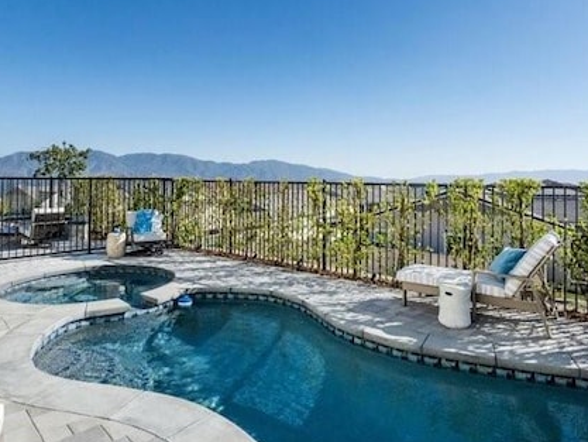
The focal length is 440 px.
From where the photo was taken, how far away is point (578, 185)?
5034mm

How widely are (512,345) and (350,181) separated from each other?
3664mm

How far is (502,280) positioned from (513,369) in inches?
42.2

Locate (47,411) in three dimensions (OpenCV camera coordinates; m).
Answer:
(-1.67, 1.28, 3.21)

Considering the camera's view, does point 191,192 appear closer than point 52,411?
No

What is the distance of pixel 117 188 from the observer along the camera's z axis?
431 inches

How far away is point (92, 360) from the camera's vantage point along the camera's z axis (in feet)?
15.4

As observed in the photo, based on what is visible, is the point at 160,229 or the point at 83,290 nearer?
the point at 83,290

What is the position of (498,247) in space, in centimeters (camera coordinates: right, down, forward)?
(270, 35, 575)

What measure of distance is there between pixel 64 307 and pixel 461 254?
5.17m

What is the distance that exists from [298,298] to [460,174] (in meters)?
2.94

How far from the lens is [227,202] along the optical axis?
30.1ft

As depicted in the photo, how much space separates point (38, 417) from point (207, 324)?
109 inches

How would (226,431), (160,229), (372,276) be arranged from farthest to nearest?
(160,229) > (372,276) > (226,431)

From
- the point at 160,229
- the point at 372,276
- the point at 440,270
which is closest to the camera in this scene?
the point at 440,270

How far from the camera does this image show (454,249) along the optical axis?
612cm

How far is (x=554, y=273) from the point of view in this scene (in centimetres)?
553

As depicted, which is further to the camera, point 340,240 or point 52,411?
point 340,240

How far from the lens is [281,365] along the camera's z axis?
462 centimetres

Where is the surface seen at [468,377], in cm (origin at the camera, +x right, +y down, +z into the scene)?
(161, 143, 414)

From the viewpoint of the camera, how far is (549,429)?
11.2 ft

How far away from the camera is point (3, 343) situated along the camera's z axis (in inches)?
175

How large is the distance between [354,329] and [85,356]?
2.83 metres
